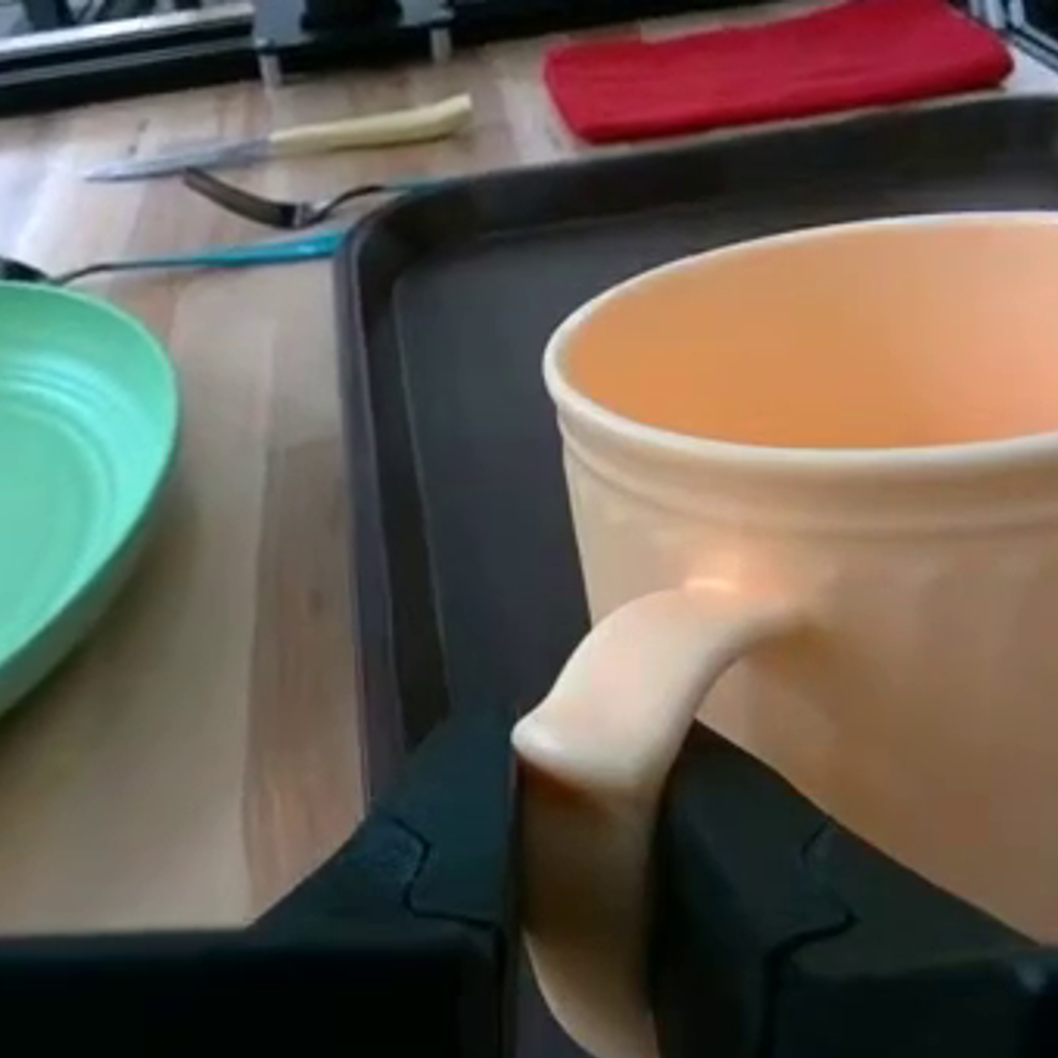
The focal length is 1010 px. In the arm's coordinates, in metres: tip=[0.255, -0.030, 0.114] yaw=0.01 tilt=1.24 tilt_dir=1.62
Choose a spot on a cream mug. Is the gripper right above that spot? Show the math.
Cream mug: at (903, 577)
Where the gripper would land: (591, 744)
Offset right in the image ≈ 0.031 m
Offset up in the image ≈ 0.001 m
Image right, in the arm's axes = (cos(yaw), sin(yaw)) = (cos(0.01), sin(0.01)) = (1.000, 0.010)
Image up, in the arm's axes = (-sin(yaw), cos(yaw)) = (-0.010, 1.000)
Move = offset right × image right + offset up × image up = 0.031 × (1.000, 0.010) + 0.001 × (-0.010, 1.000) = (0.031, 0.001) m
New position = tip + move = (0.255, -0.030) + (0.031, 0.001) = (0.286, -0.029) m
Distance to move = √(0.031² + 0.001²) = 0.031 m
Lined up (within 0.02 m)? 0.031 ≥ 0.02, so no
